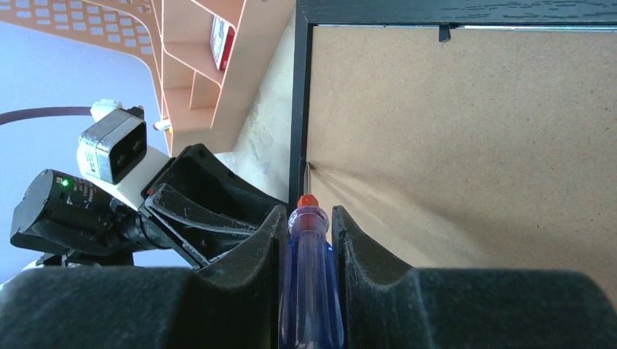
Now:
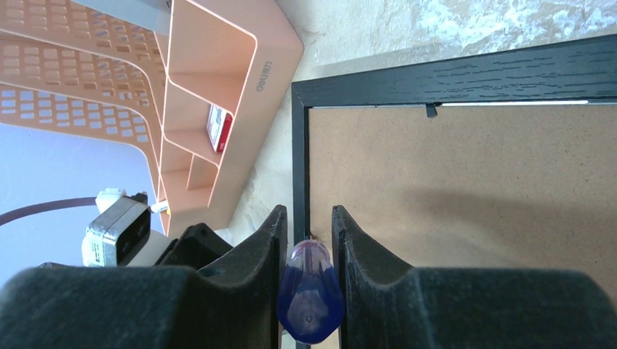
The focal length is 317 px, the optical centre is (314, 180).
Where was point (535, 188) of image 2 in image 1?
[545, 134]
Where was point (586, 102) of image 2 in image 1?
out of view
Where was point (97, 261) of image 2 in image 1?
[93, 171]
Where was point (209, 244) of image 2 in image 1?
[207, 165]
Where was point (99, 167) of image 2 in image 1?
[104, 79]
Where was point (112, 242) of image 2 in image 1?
[105, 153]
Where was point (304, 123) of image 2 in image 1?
[307, 43]
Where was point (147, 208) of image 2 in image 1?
[142, 123]
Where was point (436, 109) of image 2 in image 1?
[451, 32]
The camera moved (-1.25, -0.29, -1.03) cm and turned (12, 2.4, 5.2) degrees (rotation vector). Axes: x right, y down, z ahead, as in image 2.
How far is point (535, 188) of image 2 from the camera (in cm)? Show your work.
Match in image 1: (545, 134)
Lens distortion: small
Corrected for the turn = (545, 134) rotated by (-12, -2.4, -5.2) degrees = (520, 182)
Parallax in x = 520 - 535 = -15 px
Pixels from centre = 520 - 314 = 206 px
Depth = (focal length * move right - pixels from centre * move ahead) / parallax = (317 * (-1.25) - 206 * (-1.03)) / (-15) = (-396.25 - (-212.18)) / (-15) = -184.07 / (-15) = 12.3 cm
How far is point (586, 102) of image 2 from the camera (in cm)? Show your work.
Match in image 1: out of view, so can't triangulate
Depth by eye: about 10.4 cm
